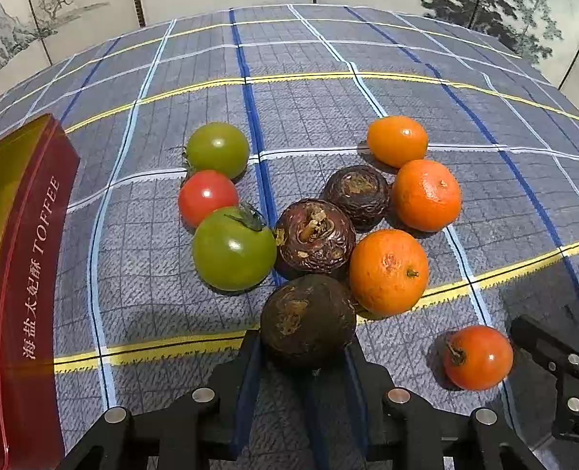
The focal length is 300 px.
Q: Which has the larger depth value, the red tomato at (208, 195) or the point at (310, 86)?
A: I think the point at (310, 86).
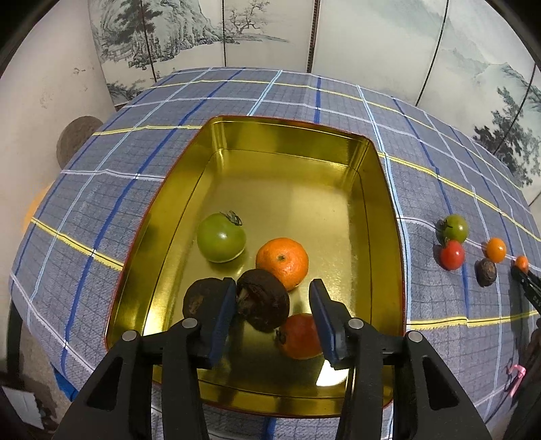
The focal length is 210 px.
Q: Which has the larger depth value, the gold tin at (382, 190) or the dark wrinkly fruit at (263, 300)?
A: I think the gold tin.
